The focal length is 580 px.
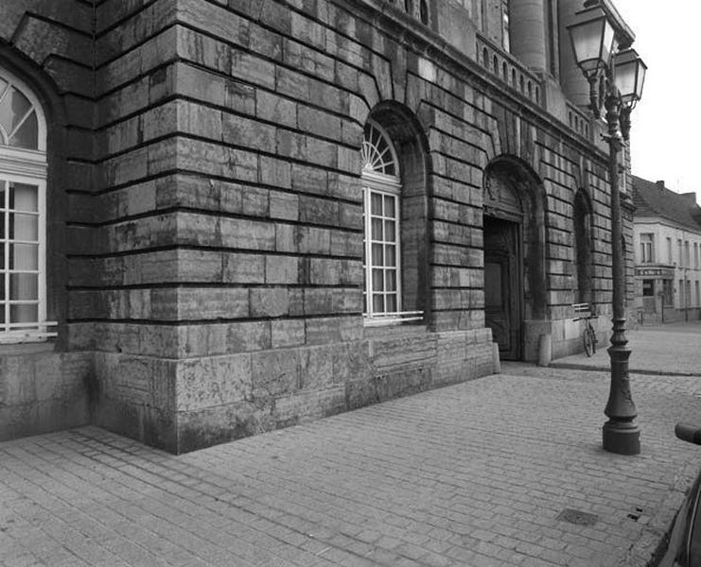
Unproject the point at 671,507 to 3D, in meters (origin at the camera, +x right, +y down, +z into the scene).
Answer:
(2.45, 1.72, 4.43)

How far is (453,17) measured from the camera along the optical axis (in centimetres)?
1122

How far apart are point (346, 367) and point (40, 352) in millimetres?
3830

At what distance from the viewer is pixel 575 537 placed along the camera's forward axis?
3.93 m

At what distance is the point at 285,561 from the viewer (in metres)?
3.61

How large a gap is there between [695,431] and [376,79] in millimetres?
7647

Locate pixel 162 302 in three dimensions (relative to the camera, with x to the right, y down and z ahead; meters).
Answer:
(-2.04, 0.21, 6.29)

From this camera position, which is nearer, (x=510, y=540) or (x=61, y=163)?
(x=510, y=540)

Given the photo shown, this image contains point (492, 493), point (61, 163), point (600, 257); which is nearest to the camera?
point (492, 493)

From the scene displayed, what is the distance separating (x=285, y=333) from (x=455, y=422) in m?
2.47

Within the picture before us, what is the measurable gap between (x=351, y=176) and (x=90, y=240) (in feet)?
11.8

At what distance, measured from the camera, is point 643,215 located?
44.0 m

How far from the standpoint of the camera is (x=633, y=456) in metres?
5.84

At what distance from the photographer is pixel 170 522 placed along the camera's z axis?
424 centimetres

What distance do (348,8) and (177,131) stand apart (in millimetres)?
3802

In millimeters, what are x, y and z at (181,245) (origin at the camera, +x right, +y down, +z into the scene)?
(-1799, -407, 6164)

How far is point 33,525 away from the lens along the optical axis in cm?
418

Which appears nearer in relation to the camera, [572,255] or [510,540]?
[510,540]

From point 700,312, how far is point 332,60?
53.1m

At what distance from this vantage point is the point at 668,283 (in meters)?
45.4

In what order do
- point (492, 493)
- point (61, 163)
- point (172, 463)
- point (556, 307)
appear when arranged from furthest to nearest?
point (556, 307) → point (61, 163) → point (172, 463) → point (492, 493)

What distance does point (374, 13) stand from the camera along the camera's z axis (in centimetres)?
892

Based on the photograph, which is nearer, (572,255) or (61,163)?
(61,163)
